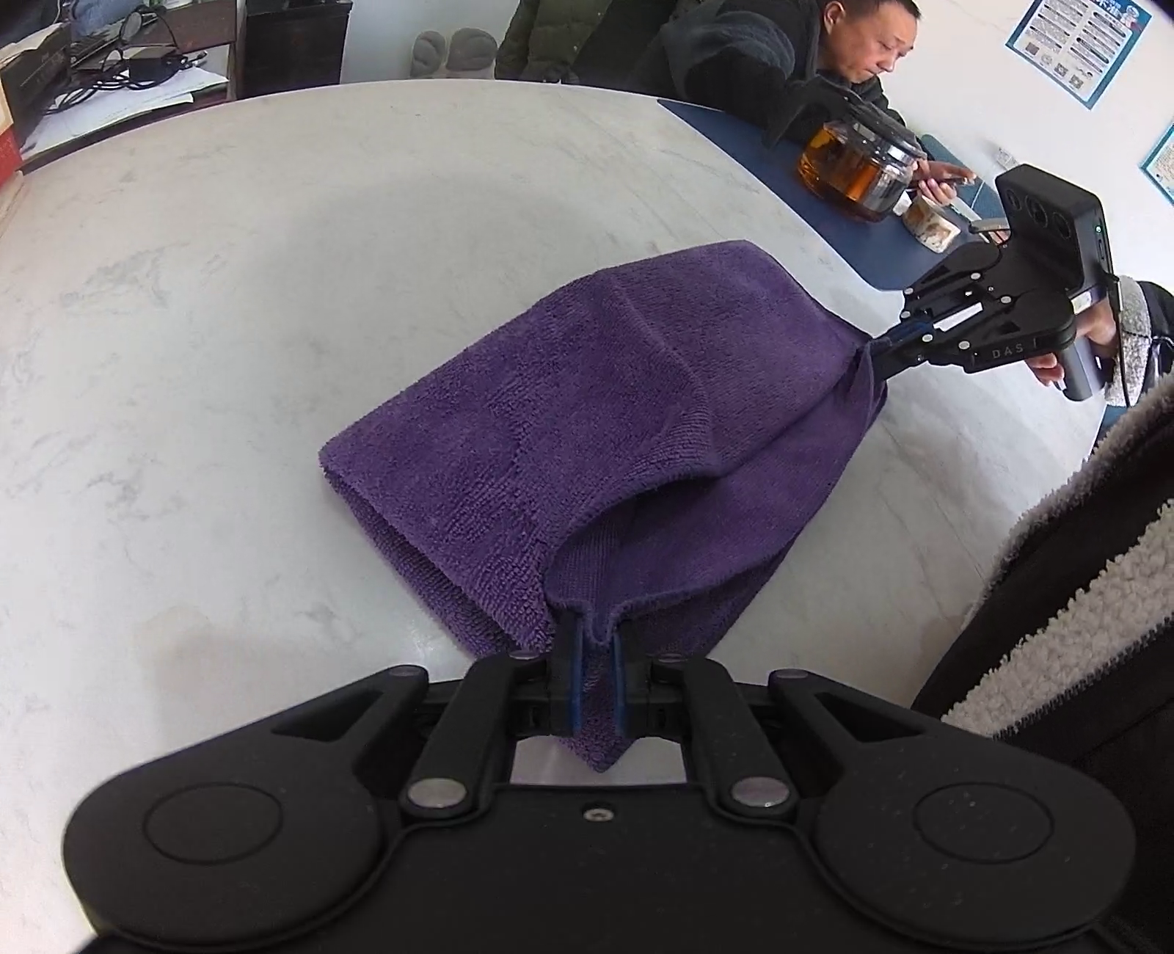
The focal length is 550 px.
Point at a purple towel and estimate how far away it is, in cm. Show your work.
Location: (608, 418)
Edge pixels: (496, 330), (763, 585)
Span in the image = sqrt((763 - 496)^2 + (585 - 330)^2) = 369 px
Physical span ≈ 16.0 cm
Distance = focal length * physical span / span in the image = 550 * 16.0 / 369 = 23.8 cm
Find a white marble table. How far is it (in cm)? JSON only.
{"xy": [219, 293], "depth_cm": 21.5}
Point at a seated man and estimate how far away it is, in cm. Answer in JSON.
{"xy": [807, 58], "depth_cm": 67.8}
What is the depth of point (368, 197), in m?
0.285
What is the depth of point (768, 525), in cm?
23.5
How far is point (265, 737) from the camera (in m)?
0.061
